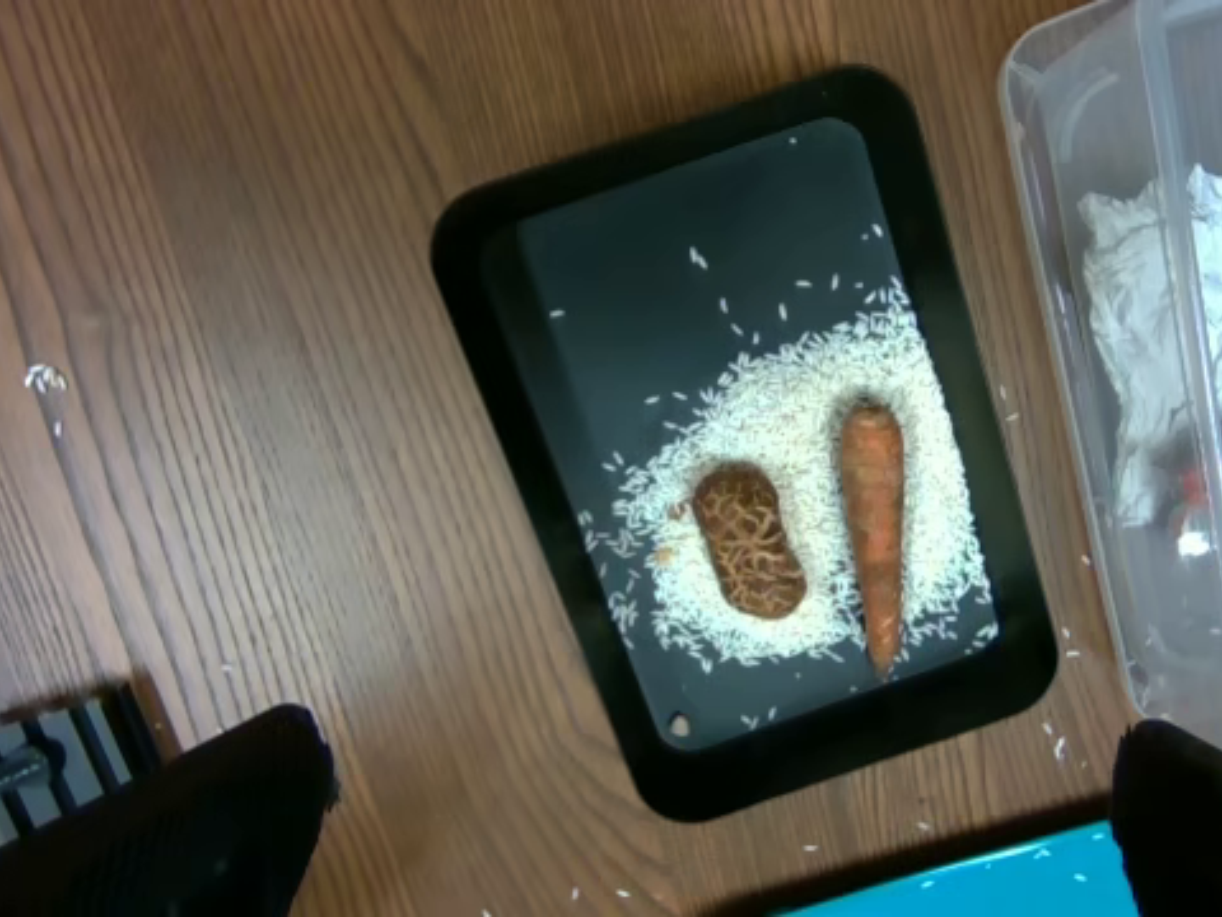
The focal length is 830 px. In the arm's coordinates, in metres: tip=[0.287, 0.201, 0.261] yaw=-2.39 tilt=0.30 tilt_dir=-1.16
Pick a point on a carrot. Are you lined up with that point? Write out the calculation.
Carrot: at (869, 436)
Spot straight below the gripper: (658, 432)
Offset right in the picture ≈ 0.083 m
Offset up in the picture ≈ 0.001 m
Picture right, in the arm's axes = (cos(yaw), sin(yaw)) = (cos(-2.39), sin(-2.39)) = (-0.731, -0.683)
Picture up, in the arm's axes = (-sin(yaw), cos(yaw)) = (0.683, -0.731)
Move = offset right × picture right + offset up × picture up = 0.083 × (-0.731, -0.683) + 0.001 × (0.683, -0.731) = (-0.060, -0.057) m
Target = tip + move = (0.287, 0.201) + (-0.060, -0.057) = (0.227, 0.144) m
Length of the move = √((-0.060)² + (-0.057)²) = 0.083 m
Lined up (within 0.02 m)? 0.083 ≥ 0.02, so no
